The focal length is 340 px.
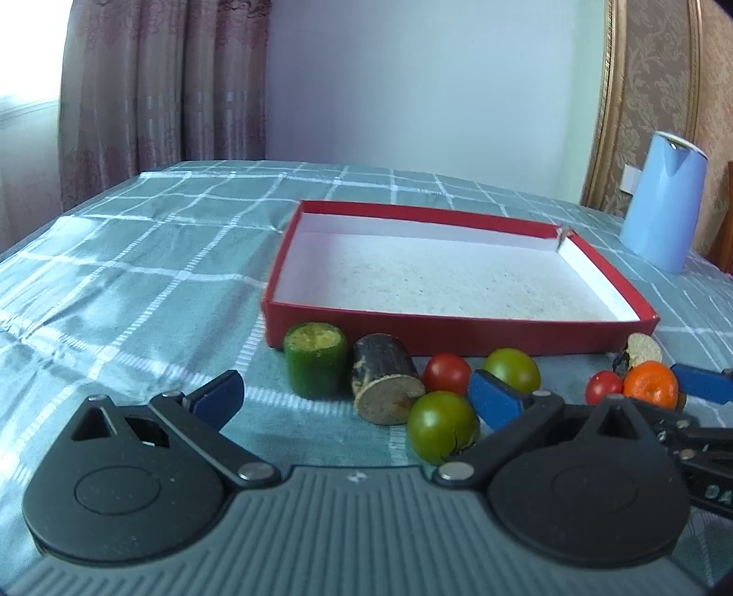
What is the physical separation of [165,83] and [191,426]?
0.999 metres

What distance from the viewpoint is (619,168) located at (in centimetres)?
80.7

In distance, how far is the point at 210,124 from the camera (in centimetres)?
94.0

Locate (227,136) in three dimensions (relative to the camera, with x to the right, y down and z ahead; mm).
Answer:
(-494, -579, 1127)

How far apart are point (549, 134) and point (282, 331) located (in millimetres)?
1158

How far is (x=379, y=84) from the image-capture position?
1060 millimetres

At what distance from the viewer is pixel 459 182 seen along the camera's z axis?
2.127ft

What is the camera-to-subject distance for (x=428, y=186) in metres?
0.583

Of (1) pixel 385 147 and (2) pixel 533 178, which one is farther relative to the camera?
(1) pixel 385 147

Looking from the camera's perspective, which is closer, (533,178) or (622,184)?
(622,184)

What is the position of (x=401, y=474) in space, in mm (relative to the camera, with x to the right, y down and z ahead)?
(9, 37, 61)

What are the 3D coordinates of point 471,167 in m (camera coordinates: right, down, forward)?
(0.398, -0.434, 1.098)

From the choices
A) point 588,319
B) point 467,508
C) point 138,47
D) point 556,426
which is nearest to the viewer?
point 467,508

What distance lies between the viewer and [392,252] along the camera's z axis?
32.6 centimetres

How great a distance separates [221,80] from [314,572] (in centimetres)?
134.2

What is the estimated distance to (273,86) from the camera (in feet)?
3.834

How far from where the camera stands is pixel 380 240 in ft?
1.153

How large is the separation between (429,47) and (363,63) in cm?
24.5

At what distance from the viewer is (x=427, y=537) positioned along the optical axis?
0.044 meters

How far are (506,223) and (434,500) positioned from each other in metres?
0.365

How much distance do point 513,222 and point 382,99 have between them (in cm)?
94.4

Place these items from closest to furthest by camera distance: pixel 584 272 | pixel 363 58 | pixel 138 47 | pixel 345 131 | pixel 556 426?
pixel 556 426 → pixel 584 272 → pixel 138 47 → pixel 363 58 → pixel 345 131
